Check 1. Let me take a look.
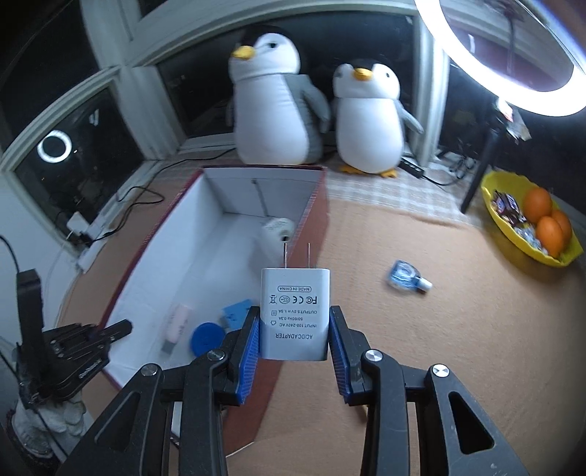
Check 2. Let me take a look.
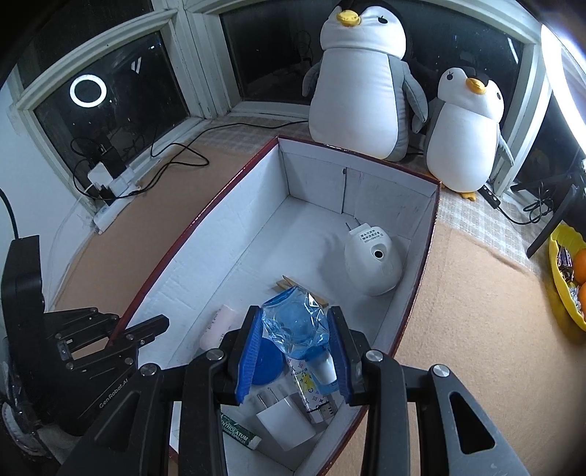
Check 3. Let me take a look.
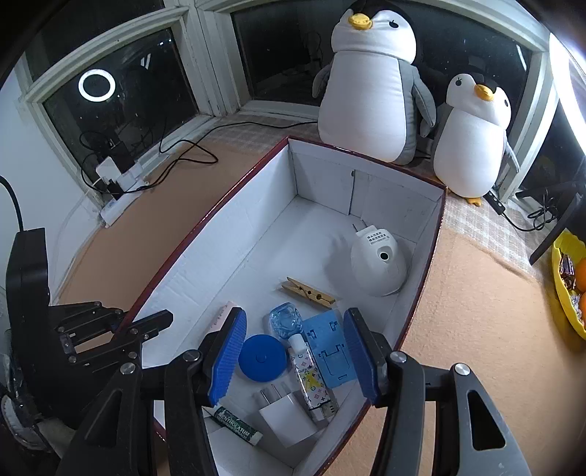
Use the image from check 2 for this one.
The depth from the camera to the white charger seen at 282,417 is 16.3 cm.
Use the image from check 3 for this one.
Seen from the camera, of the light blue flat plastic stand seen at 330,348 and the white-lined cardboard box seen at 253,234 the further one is the white-lined cardboard box.
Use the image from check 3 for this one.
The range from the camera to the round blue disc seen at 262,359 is 20.5 cm.
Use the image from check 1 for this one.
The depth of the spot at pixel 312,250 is 25.8 cm.
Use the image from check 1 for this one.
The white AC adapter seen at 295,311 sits 10.3 cm from the camera.
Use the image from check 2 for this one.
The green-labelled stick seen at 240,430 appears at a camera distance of 16.4 cm.
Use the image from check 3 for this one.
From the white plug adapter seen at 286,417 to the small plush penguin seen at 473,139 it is 40.7 cm.
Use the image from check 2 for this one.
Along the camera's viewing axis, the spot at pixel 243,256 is 28.0 cm out.
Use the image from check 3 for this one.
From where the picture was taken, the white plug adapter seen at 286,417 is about 16.5 cm away.
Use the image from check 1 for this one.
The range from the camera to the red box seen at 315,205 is 23.3 cm.
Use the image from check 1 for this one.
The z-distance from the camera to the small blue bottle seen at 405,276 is 25.4 cm.
